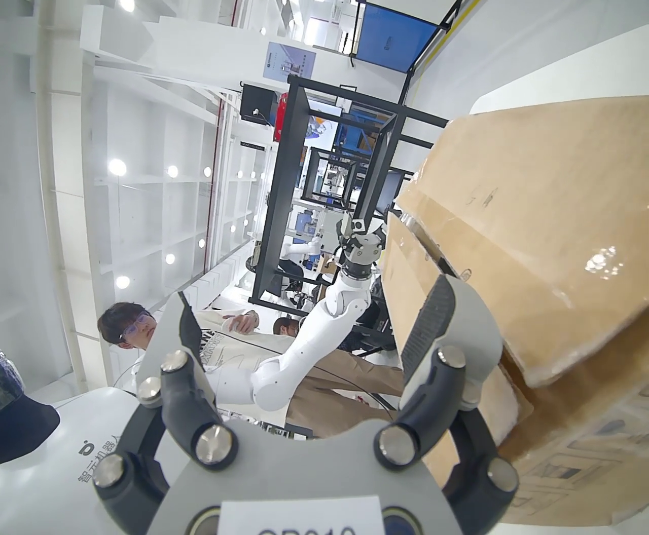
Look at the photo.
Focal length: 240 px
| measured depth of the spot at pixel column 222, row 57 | 3.31 m. |
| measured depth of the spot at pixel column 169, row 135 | 4.68 m. |
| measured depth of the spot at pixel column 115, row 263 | 4.15 m. |
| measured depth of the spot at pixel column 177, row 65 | 3.40 m. |
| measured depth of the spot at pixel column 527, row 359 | 0.10 m. |
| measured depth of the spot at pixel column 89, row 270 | 3.46 m. |
